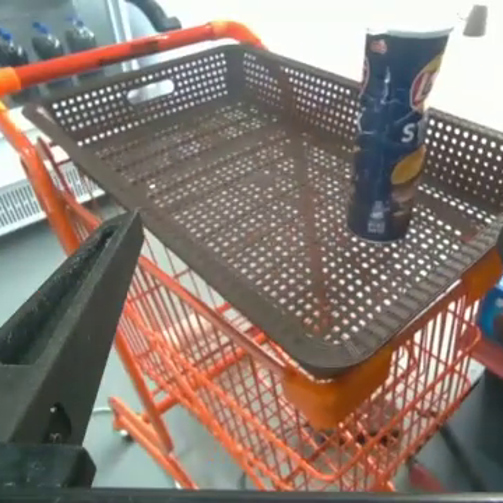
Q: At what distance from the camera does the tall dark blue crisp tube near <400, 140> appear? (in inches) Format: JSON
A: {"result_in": 15.0}
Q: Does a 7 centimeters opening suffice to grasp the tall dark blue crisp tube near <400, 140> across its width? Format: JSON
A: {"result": true}
